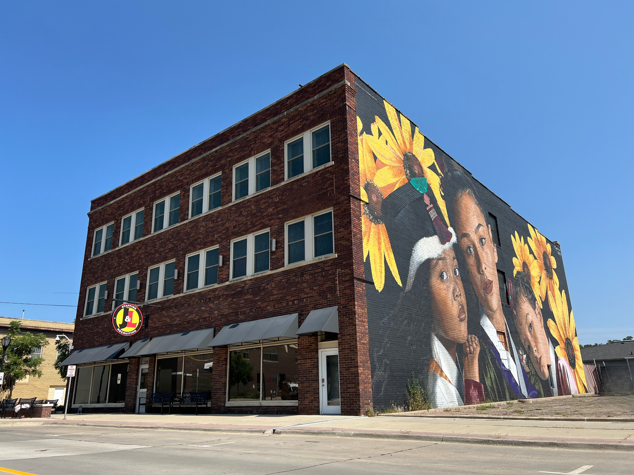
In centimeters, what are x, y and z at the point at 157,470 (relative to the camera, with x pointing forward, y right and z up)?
(726, -232, -340)

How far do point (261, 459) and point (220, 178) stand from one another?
17614 millimetres

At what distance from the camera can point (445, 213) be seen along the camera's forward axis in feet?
81.0

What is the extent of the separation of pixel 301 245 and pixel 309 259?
3.12 feet

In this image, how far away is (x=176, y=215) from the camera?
2617cm

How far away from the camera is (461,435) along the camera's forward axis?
991cm

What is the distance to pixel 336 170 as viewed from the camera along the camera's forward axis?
18750 millimetres

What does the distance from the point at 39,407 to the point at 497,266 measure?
2473 cm

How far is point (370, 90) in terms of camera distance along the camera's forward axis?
20969 mm

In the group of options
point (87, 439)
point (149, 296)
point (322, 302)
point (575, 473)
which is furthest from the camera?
point (149, 296)

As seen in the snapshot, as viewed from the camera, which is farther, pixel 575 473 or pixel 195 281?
pixel 195 281

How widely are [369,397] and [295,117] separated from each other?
11675mm

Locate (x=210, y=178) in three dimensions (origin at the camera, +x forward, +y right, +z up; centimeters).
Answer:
(2464, -530, 292)

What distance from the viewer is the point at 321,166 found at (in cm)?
1927

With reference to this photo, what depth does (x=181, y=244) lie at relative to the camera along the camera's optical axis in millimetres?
25016

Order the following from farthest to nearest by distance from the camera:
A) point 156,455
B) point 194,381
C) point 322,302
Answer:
1. point 194,381
2. point 322,302
3. point 156,455

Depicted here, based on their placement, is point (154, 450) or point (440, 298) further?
point (440, 298)

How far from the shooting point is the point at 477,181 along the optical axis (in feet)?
97.3

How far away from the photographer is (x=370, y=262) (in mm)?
17922

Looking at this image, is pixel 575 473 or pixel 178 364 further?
pixel 178 364

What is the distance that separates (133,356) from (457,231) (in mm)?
17314

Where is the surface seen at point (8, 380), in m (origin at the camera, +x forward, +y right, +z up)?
(37.59, -23.34, -10.84)

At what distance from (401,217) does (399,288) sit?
3158 mm
